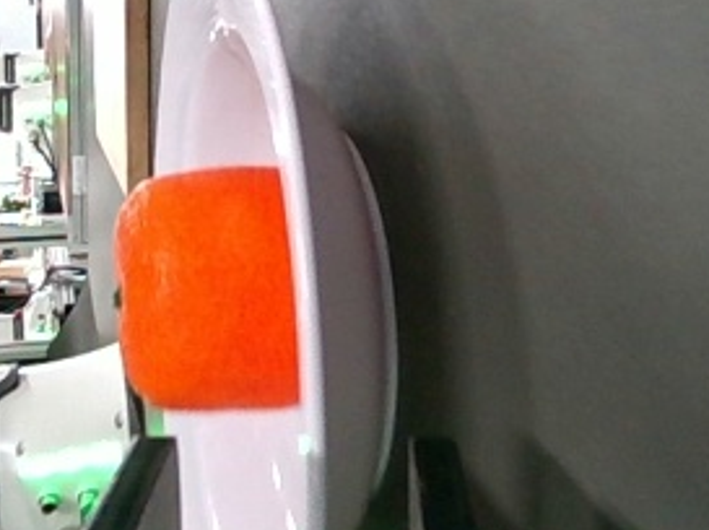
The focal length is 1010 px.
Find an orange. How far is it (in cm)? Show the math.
Pixel: (211, 287)
Endpoints: (198, 171), (214, 412)
Span in pixels = sqrt((214 - 198)^2 + (412 - 171)^2) = 242 px
Real span ≈ 5.9 cm
Distance from the camera = focal length * real span / span in pixels = 1010 * 5.9 / 242 = 24.6 cm
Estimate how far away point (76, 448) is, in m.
0.79
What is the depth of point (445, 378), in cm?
20.4
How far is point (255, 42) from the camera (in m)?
0.23
